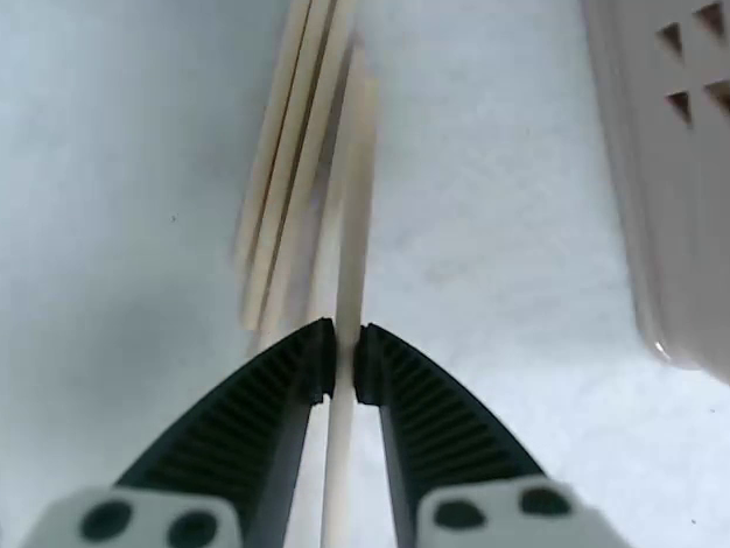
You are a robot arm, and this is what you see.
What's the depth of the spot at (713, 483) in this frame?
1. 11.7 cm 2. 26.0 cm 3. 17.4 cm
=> 3.
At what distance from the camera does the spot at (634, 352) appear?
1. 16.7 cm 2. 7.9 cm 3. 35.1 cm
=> 1.
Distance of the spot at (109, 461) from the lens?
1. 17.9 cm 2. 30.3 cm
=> 1.
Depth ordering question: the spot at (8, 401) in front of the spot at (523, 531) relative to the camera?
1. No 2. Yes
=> 1.
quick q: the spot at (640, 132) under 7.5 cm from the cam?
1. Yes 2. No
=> 2.
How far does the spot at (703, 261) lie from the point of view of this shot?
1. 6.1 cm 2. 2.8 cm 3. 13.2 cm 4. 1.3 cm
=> 3.
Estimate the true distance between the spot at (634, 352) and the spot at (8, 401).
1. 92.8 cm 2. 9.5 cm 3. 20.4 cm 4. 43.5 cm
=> 3.
